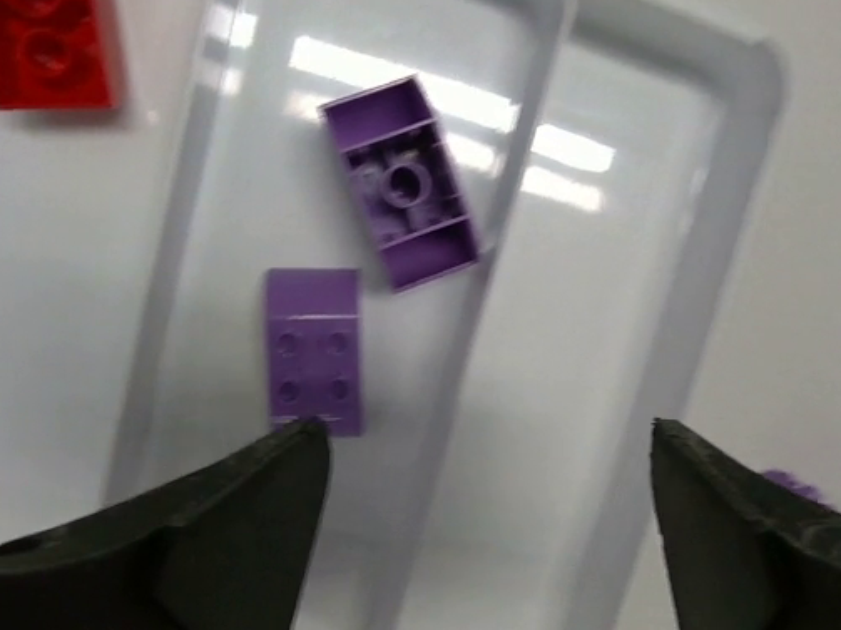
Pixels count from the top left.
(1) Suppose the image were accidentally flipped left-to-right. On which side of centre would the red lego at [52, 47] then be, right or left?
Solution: Right.
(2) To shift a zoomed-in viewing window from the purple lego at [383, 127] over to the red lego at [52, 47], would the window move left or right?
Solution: Left.
